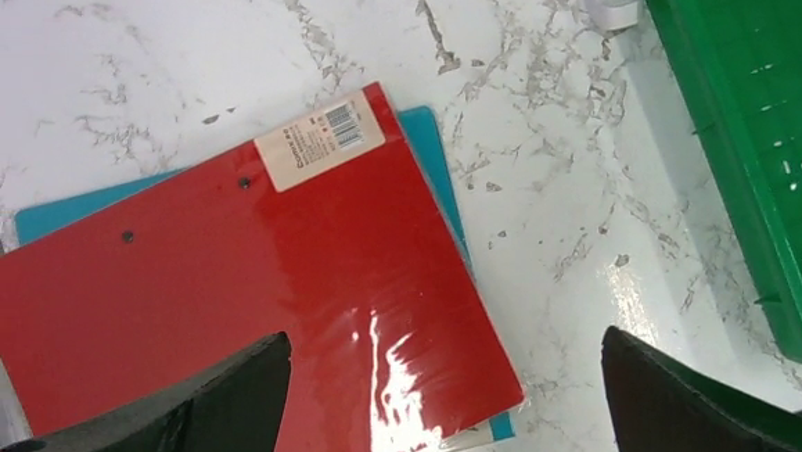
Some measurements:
1. Looking at this frame, how far are the fingertips from the green plastic tray at pixel (770, 25), in cm?
38.4 cm
2. The distance from the gripper fingertips to the red folder at pixel (125, 302) is what, in cm?
30.3 cm
3. need to line the fingers up with the paper tag at pixel (322, 140), which way, left or right?
Left
